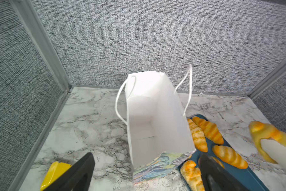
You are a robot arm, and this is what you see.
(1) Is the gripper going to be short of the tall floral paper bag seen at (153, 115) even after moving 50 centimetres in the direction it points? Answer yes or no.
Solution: no
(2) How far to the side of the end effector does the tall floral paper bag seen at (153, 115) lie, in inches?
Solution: right: 1.5
